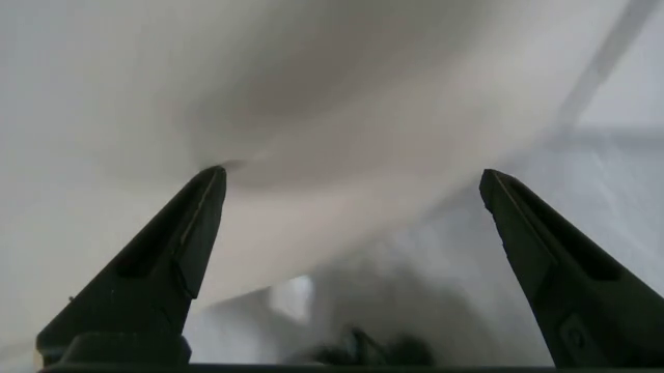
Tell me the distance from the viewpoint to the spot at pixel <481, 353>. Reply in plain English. Looking through the camera, the spot at pixel <481, 353> is about 56.1 centimeters away.
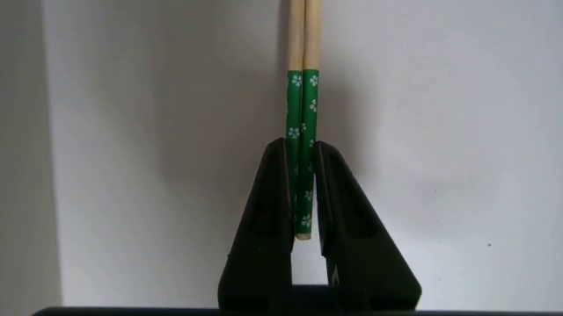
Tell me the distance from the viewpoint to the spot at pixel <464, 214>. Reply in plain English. Looking through the camera, the spot at pixel <464, 214> is about 15.0 centimeters away.
